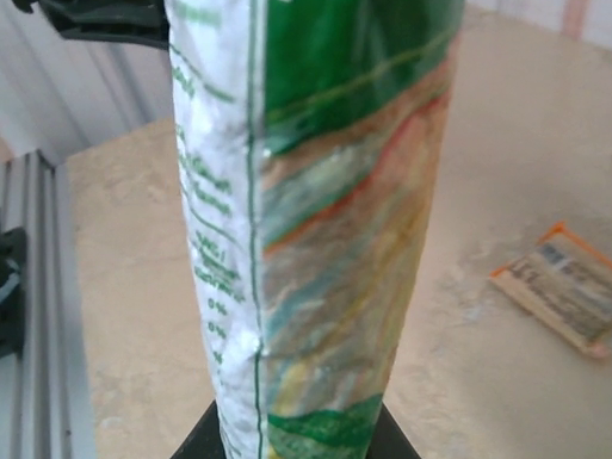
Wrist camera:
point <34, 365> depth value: 418 mm
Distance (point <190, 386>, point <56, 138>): 553 mm
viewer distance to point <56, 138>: 740 mm
